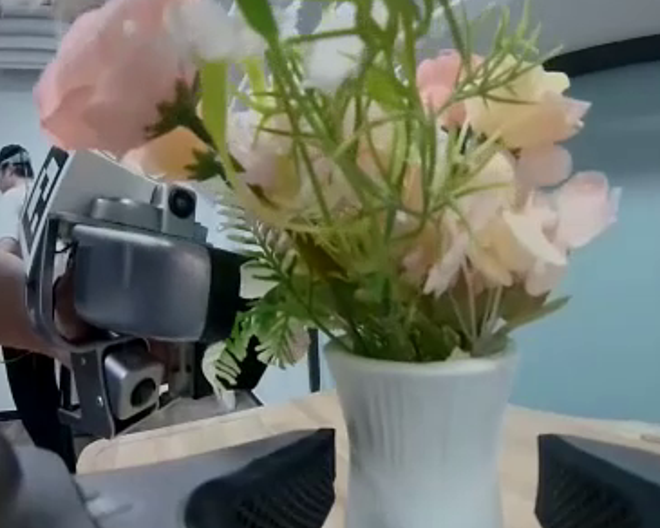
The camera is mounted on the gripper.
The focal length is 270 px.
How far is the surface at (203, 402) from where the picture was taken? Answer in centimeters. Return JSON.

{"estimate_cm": 232.2}

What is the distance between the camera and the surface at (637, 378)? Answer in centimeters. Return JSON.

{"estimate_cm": 39.4}

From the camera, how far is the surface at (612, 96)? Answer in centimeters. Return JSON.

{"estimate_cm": 50.6}

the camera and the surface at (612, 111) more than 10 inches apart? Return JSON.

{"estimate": true}

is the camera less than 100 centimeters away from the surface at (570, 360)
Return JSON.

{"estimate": true}

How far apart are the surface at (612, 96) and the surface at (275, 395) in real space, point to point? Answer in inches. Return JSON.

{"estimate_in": 89.4}

